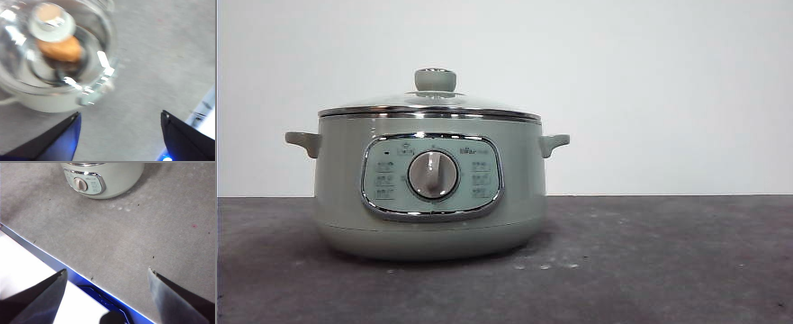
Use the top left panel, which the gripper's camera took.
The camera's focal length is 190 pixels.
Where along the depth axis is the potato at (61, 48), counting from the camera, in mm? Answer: 392
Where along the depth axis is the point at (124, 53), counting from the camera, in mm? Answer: 523
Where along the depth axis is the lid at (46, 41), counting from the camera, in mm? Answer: 326
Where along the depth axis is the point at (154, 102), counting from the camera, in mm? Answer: 478
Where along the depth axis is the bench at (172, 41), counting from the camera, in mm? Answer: 553
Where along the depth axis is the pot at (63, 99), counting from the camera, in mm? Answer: 349
